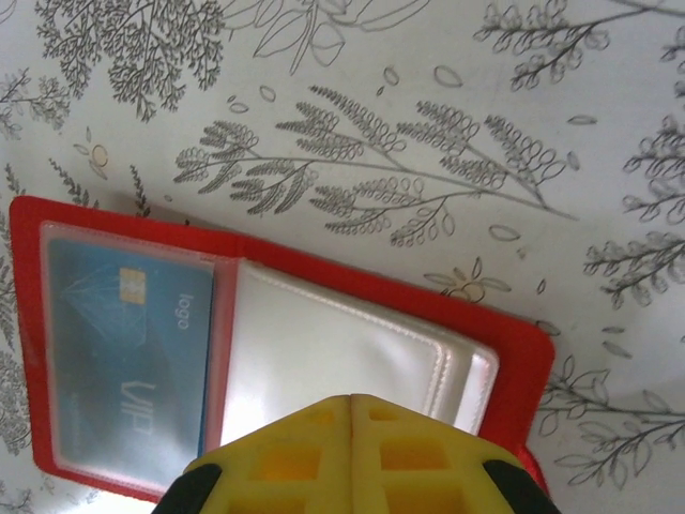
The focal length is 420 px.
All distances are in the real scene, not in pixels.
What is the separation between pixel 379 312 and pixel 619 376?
0.179ft

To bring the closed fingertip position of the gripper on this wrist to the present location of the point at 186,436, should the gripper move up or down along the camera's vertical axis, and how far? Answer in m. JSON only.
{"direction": "down", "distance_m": 0.025}

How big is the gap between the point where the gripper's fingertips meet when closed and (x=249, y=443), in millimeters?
29

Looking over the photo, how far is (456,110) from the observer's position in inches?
3.66

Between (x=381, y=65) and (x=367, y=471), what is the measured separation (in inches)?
3.35

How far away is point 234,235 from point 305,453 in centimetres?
6.9

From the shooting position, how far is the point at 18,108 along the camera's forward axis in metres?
0.157

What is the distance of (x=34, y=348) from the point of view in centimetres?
13.9

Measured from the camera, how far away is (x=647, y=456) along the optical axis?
9.1cm

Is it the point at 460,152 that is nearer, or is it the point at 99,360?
the point at 460,152

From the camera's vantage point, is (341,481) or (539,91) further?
(539,91)

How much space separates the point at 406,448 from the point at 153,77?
0.125 meters

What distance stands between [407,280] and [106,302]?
9.3 cm

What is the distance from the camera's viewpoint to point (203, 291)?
4.85 inches

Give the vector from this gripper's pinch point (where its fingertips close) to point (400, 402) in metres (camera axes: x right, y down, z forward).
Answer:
(0.013, 0.001, 0.011)

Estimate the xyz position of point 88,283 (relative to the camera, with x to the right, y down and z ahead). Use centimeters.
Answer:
(-8.0, 0.8, 12.8)

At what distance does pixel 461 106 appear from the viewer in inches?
3.64

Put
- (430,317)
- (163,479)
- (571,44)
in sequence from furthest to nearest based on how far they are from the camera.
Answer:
(163,479)
(430,317)
(571,44)

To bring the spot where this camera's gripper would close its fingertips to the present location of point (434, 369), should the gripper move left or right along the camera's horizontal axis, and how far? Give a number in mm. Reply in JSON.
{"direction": "right", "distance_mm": 20}

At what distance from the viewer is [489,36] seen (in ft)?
0.287

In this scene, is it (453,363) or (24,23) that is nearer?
(453,363)

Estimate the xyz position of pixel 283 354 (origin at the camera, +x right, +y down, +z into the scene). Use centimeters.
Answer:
(-1.8, 2.8, 11.8)

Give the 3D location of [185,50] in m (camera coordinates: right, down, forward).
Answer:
(-0.046, -0.060, 0.120)

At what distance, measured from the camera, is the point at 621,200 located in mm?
83

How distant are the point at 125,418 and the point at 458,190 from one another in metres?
0.131

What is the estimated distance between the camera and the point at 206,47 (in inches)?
4.61

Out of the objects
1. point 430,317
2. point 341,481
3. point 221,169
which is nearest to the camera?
point 341,481
